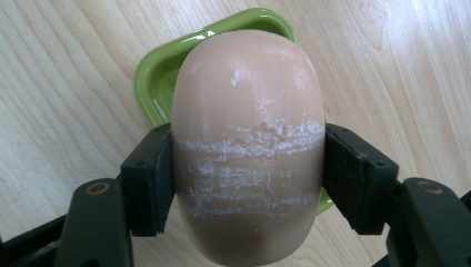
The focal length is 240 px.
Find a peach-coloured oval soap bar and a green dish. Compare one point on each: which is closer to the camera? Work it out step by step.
Peach-coloured oval soap bar: at (248, 114), depth ≈ 7.4 cm
Green dish: at (158, 69), depth ≈ 12.5 cm
Compare the depths: 7.4 < 12.5
Answer: peach-coloured oval soap bar
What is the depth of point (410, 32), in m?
0.20
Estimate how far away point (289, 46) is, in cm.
8.2
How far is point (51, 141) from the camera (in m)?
0.14
